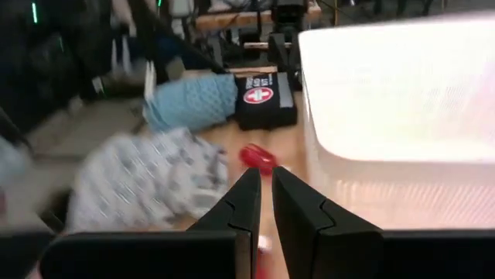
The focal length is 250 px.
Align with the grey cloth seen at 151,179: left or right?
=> Left, judging by the image.
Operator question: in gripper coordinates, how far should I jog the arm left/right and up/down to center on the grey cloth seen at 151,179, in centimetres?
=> You'd move 14.3 centimetres to the left and 12.0 centimetres down.
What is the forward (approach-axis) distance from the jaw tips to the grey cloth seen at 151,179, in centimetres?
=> About 21.2 centimetres along the axis.
